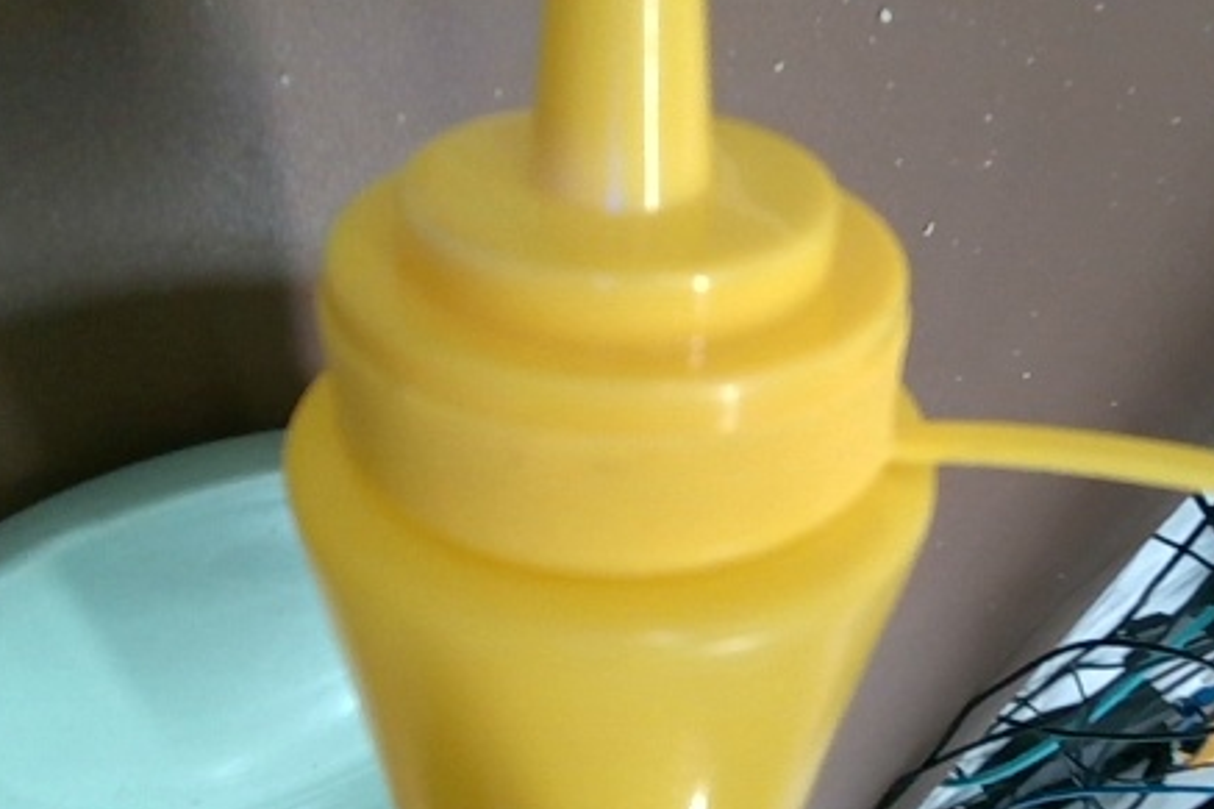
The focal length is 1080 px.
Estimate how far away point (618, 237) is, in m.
0.07
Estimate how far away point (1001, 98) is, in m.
0.25
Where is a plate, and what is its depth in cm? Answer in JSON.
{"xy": [90, 740], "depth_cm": 26.3}
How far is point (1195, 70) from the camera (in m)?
0.28
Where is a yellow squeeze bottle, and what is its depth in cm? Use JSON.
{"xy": [612, 518], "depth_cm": 6.9}
